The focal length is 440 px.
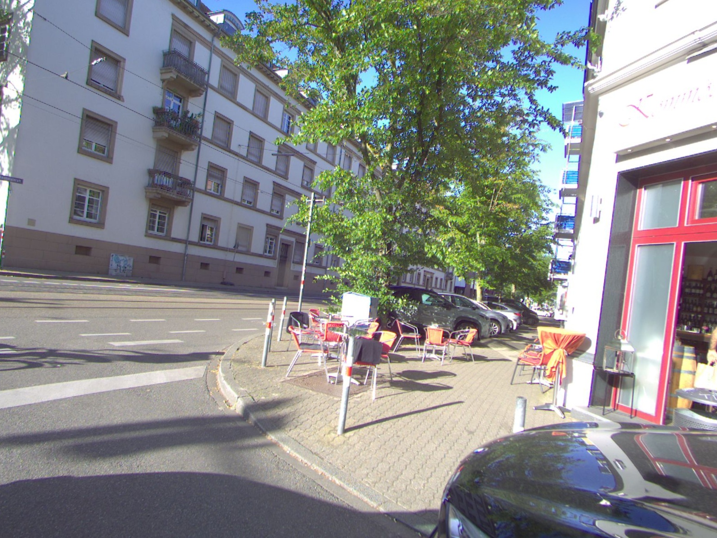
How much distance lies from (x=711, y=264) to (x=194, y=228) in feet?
81.3

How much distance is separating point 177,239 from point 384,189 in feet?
62.7

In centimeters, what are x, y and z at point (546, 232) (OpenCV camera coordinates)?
(1560, -289, 3781)

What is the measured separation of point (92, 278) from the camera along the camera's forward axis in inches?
769

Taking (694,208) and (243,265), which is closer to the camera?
(694,208)

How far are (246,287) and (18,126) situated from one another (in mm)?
16387

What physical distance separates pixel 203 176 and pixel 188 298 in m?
12.6

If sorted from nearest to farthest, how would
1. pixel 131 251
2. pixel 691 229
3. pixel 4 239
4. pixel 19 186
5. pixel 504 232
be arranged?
pixel 691 229 < pixel 4 239 < pixel 19 186 < pixel 131 251 < pixel 504 232

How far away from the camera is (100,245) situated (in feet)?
71.1

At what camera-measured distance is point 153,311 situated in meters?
11.9

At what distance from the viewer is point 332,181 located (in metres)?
12.3

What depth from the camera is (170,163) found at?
83.3 feet

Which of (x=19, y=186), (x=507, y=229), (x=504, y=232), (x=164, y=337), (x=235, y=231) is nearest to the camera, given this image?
(x=164, y=337)

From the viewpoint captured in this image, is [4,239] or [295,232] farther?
[295,232]

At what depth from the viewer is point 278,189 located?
34.7 m

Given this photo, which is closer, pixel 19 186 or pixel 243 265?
pixel 19 186

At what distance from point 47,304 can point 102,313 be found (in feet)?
5.18

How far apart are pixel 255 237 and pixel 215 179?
5.51 metres

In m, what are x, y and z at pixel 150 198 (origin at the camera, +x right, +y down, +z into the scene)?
(-11.37, -3.71, 23.65)

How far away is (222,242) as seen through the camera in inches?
1167

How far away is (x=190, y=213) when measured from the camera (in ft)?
87.9

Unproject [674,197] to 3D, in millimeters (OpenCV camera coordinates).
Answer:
(3952, -852, 5796)

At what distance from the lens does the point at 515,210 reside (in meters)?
24.2
